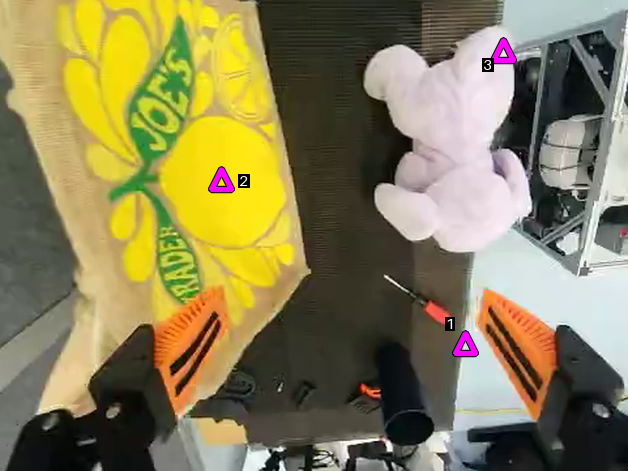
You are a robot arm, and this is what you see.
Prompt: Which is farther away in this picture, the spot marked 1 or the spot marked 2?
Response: The spot marked 1

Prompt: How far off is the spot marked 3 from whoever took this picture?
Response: 37 cm

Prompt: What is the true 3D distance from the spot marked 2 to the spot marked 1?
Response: 146 cm

